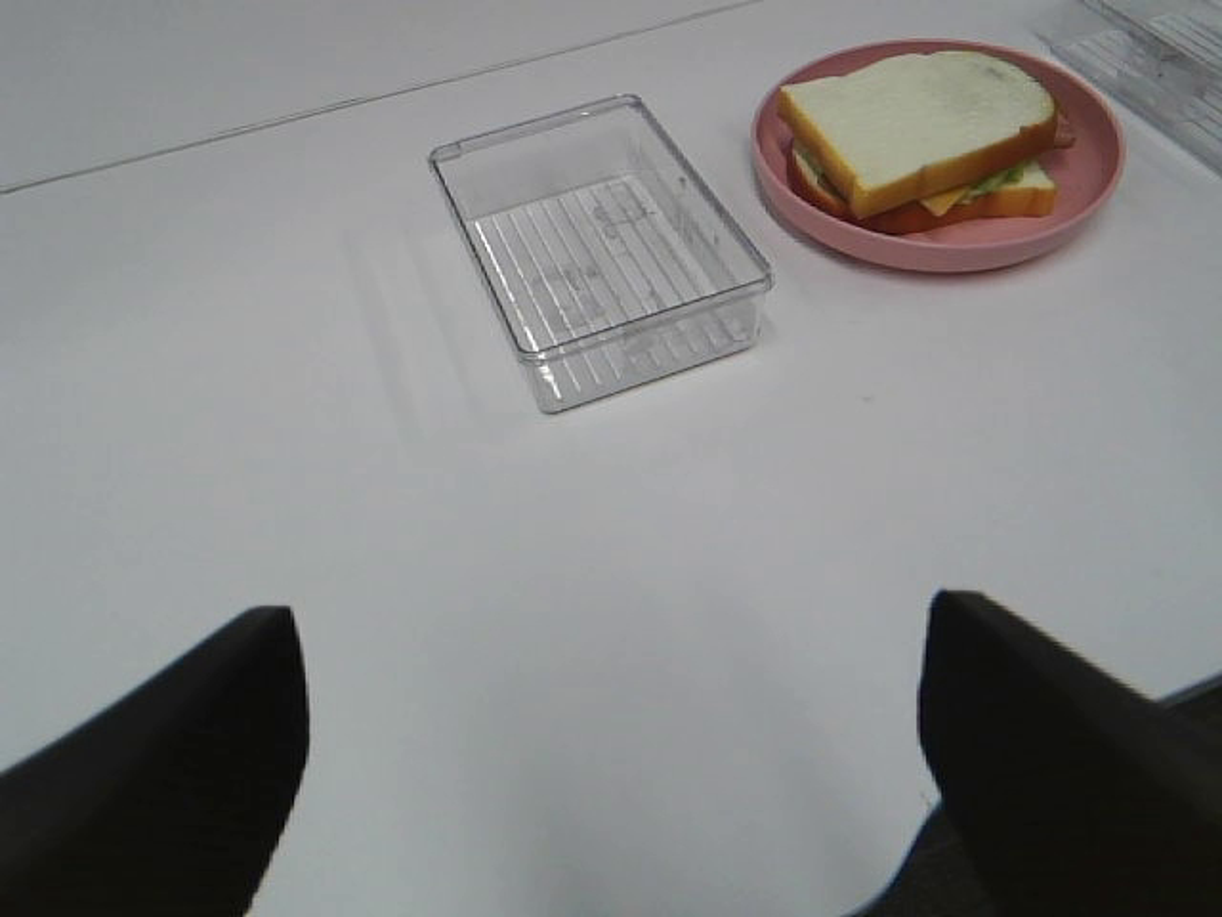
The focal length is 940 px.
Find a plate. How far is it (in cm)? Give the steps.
Pixel: (1089, 170)
Opposite edges: (753, 156), (1123, 156)
Span in pixels = 1123 − 753 = 370 px
Real span ≈ 20.5 cm
Distance = focal length × real span ÷ span in pixels = 940 × 20.5 ÷ 370 = 52.1 cm
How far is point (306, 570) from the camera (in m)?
0.426
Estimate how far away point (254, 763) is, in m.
0.104
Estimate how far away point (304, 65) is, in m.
0.725
